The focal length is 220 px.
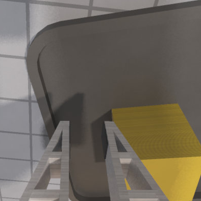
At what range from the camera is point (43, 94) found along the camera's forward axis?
0.16 m

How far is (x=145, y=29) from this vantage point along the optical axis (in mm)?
144

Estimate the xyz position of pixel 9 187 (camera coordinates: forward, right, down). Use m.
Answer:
(0.249, -0.107, 0.102)

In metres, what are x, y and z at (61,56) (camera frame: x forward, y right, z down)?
(0.151, -0.027, -0.030)

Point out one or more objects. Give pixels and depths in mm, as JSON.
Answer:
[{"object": "block", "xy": [163, 147], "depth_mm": 149}, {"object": "tray", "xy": [153, 76], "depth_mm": 166}]

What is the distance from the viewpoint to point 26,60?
142mm

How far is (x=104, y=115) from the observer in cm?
18.6

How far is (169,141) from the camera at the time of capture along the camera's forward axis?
153 mm

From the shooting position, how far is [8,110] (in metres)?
0.18

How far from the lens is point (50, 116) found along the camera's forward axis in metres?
0.17

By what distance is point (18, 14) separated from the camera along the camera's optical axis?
13.4cm
